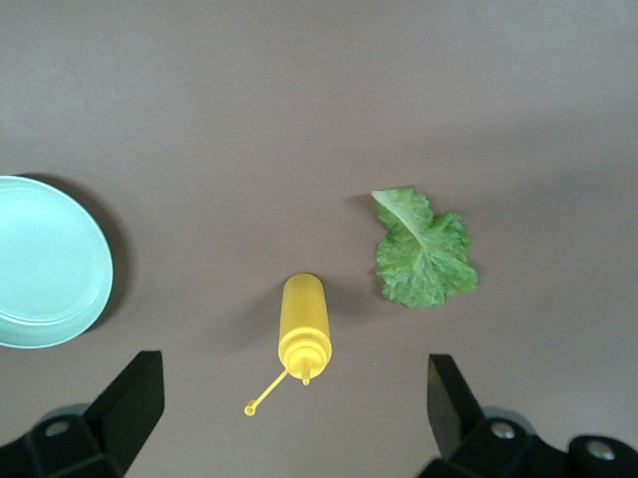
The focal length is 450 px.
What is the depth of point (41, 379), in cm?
54.3
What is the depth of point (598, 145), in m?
0.513
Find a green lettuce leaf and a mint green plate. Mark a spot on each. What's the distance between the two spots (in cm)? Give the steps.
Green lettuce leaf: at (423, 267), depth ~ 52.0 cm
Mint green plate: at (32, 257), depth ~ 50.2 cm
Gap across the image ~ 44.3 cm
Depth gap = 52.0 - 50.2 = 1.8 cm
Total distance = sqrt(gap across the image**2 + depth gap**2) = sqrt(44.3**2 + 1.8**2) = 44.3 cm
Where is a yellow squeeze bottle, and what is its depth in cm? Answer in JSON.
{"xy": [305, 350], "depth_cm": 38.7}
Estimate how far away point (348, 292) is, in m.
0.538
